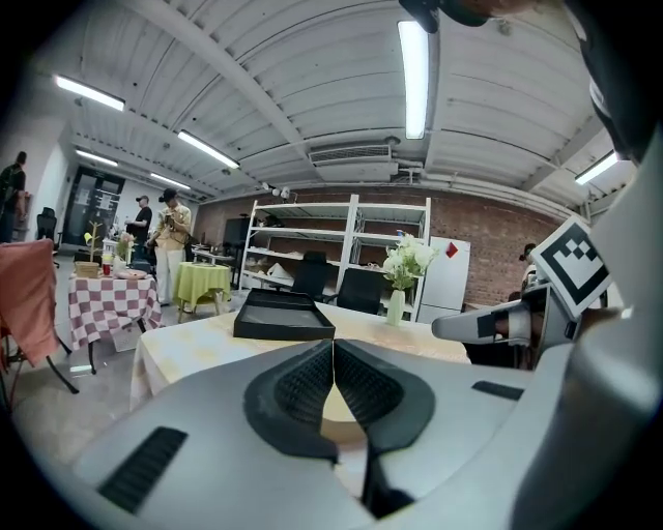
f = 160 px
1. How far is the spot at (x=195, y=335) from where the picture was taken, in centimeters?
About 22.9 cm
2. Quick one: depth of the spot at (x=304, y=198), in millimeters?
About 3108 mm
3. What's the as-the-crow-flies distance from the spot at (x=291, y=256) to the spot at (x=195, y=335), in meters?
About 2.180 m
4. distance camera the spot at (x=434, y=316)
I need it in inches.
About 64.2 in
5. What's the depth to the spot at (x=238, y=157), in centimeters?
About 262.4 cm
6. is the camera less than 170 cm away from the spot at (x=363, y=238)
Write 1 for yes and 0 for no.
0
